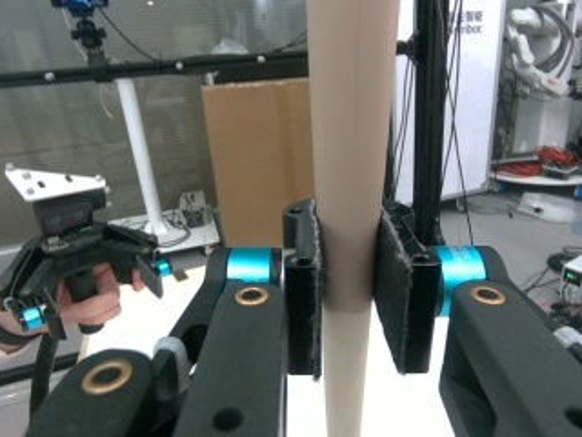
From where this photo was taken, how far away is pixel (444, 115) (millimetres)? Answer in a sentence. From where the picture was taken, pixel (444, 115) is about 1416 millimetres away.
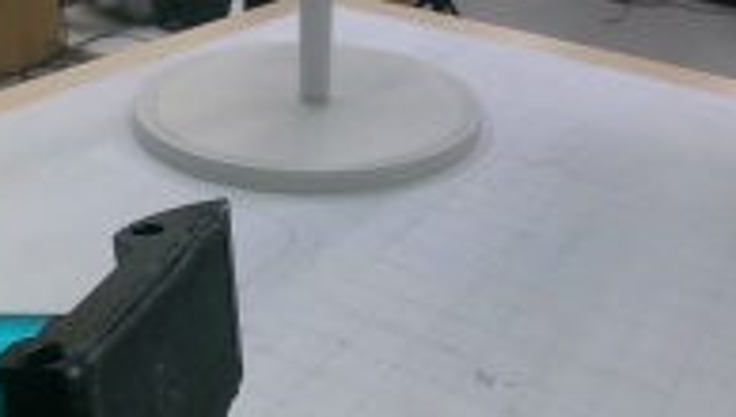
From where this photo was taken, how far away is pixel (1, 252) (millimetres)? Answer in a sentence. From where the picture was taken, pixel (1, 252) is about 375 millimetres away.
